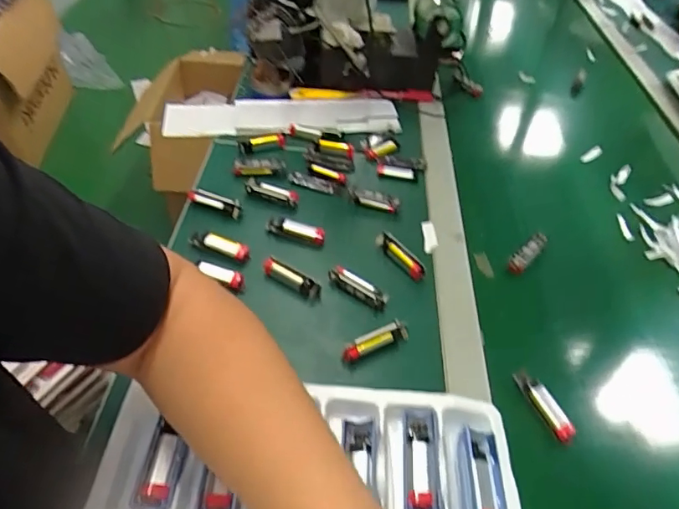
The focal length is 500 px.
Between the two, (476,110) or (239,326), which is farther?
(476,110)

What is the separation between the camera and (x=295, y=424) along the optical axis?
29.9 cm

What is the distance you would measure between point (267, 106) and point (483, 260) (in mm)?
413

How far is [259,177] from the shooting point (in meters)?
0.653

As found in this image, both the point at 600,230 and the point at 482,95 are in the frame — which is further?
the point at 482,95

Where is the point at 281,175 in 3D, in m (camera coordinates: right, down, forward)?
(-0.075, -0.104, 0.656)

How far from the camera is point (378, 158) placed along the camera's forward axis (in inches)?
27.95

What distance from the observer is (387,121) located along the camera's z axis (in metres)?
0.779

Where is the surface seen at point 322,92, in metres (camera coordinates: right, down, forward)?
(-0.027, -0.262, 0.807)

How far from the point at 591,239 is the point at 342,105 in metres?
0.425

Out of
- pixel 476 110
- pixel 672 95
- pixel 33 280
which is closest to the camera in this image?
pixel 33 280

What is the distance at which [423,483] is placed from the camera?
0.380 meters

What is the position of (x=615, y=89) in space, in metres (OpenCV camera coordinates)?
(0.607, -0.362, 1.076)

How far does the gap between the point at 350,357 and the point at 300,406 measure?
0.161 m

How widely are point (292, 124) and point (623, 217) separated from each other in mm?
489

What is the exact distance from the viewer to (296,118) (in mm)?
779

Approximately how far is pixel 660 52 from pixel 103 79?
2.445 meters

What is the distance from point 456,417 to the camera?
414mm

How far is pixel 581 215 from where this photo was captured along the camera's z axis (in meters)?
0.718

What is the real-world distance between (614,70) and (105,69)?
2.327 metres

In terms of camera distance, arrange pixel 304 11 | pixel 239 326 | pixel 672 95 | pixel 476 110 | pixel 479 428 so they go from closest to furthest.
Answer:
1. pixel 239 326
2. pixel 479 428
3. pixel 304 11
4. pixel 476 110
5. pixel 672 95

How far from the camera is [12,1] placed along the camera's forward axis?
180.2 centimetres

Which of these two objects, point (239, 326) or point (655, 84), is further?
point (655, 84)
